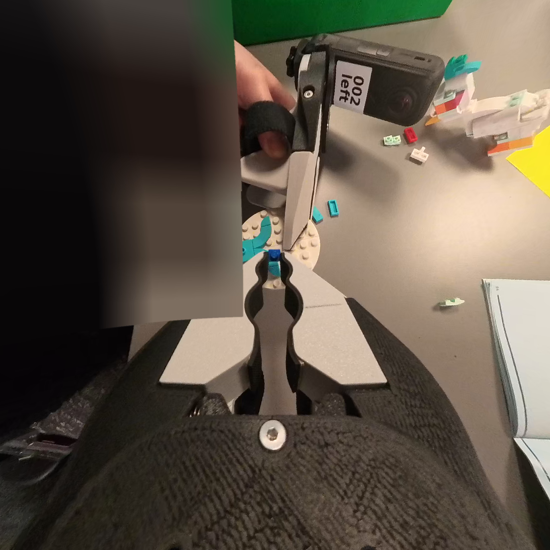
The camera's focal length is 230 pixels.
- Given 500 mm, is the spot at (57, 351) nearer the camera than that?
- Yes.
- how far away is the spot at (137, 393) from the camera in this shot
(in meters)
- Approximately 0.062 m.
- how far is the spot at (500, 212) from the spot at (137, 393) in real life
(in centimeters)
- Approximately 32.3 cm.
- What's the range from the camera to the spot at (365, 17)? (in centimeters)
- Approximately 27.6 cm.
